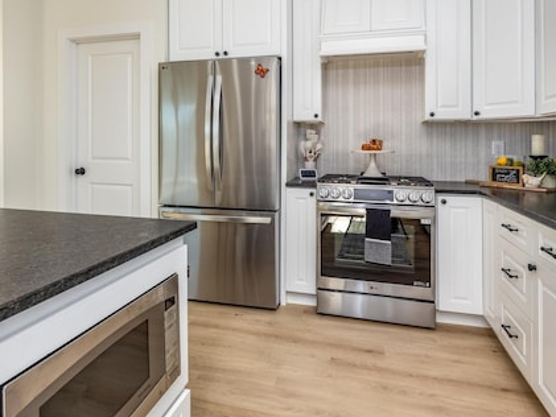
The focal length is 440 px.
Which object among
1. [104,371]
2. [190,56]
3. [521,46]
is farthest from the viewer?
[190,56]

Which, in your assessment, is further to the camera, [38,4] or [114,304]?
[38,4]

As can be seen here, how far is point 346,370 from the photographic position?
2393mm

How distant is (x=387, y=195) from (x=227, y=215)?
1.18 m

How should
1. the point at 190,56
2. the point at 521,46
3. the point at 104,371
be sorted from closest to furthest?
1. the point at 104,371
2. the point at 521,46
3. the point at 190,56

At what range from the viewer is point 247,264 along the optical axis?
10.8 feet

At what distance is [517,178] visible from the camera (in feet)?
10.0

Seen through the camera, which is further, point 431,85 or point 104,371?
point 431,85

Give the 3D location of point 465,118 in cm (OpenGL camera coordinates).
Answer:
(134, 65, -318)

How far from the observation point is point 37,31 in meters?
3.68

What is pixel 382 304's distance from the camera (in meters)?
3.05

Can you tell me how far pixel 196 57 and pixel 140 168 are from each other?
997 millimetres

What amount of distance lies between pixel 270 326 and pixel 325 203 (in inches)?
36.9

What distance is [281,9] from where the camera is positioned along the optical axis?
3.23 m

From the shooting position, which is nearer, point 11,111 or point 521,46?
point 521,46

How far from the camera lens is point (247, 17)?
10.8ft

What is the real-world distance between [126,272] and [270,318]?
208 centimetres

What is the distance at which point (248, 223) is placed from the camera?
3.27 m

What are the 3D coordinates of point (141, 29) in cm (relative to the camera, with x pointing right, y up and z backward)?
(-109, 143, -348)

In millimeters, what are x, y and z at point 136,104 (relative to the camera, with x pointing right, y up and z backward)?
(-1178, 861, -3606)

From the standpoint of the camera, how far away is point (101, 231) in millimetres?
1400

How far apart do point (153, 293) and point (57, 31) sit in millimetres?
3322

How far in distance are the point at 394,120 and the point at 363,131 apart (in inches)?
10.1
